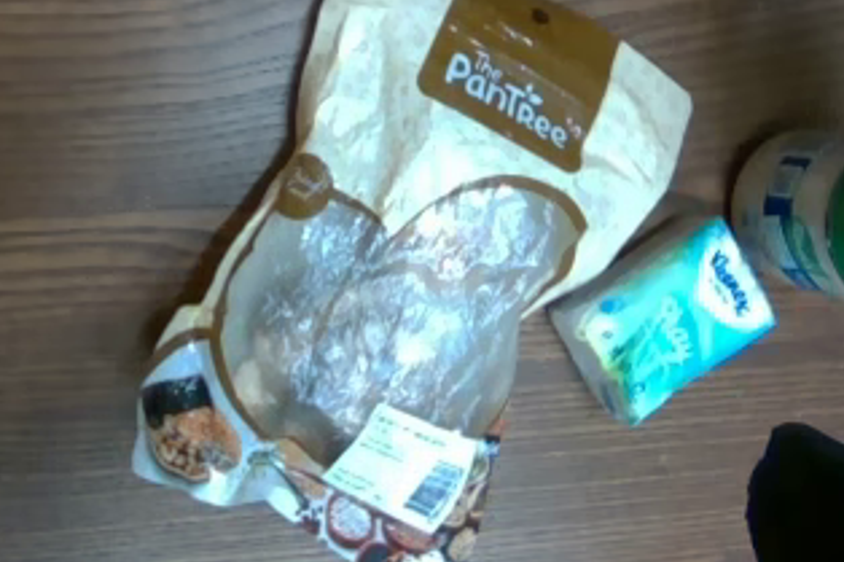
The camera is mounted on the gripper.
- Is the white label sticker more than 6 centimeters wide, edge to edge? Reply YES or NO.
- NO
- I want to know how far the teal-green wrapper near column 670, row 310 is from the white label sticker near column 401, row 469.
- 11.9 centimeters
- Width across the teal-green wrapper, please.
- 5.2 centimeters
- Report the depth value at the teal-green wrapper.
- 33.2 centimeters
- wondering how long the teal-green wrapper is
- 7.6 centimeters
